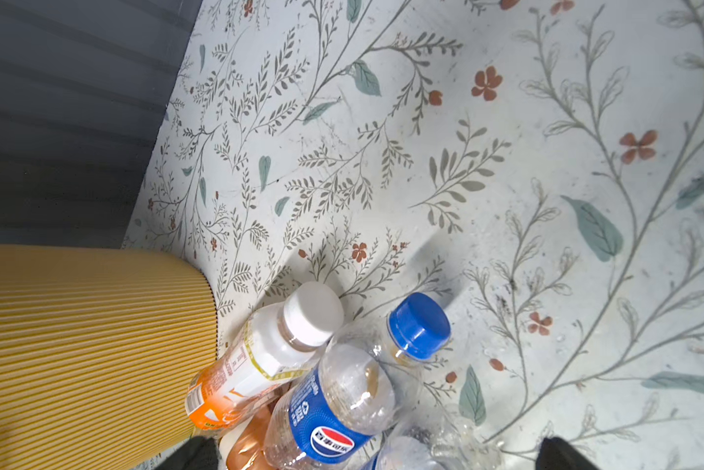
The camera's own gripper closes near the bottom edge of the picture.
Does the orange-and-white bottle at pixel (x=287, y=329) sit on the left-hand side of the gripper in this picture?
[A] No
[B] Yes

[B] Yes

am I lined up on the blue-labelled bottle at pixel (x=346, y=401) to within 40 mm
[A] No
[B] Yes

[A] No

